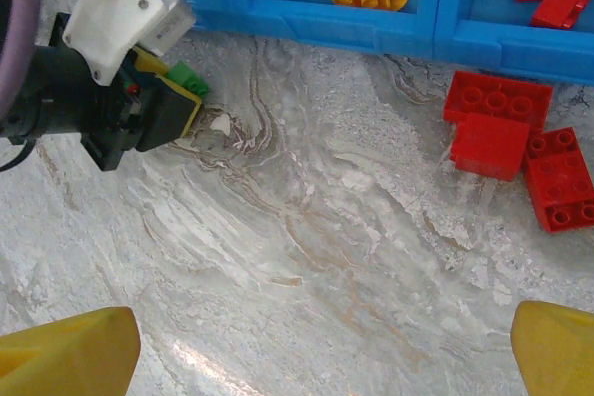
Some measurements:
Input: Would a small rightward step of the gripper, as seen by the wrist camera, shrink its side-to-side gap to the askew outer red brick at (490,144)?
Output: Yes
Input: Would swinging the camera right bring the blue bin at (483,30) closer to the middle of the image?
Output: Yes
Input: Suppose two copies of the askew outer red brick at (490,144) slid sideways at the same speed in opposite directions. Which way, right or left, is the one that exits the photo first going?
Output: Right
